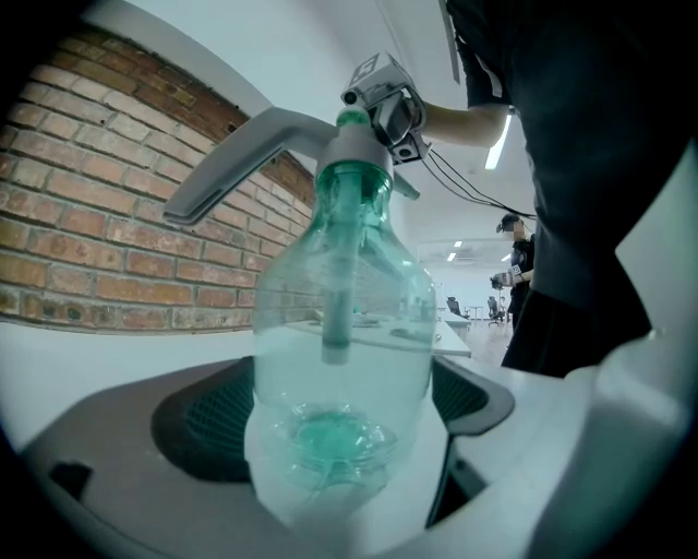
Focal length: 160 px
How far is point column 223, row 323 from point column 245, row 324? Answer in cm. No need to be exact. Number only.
7
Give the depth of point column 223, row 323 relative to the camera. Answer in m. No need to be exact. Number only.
0.39
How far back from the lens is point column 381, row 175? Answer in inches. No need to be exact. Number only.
4
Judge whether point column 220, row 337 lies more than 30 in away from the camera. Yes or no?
No.
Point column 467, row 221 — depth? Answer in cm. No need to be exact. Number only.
287
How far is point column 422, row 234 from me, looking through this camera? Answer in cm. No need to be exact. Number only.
338
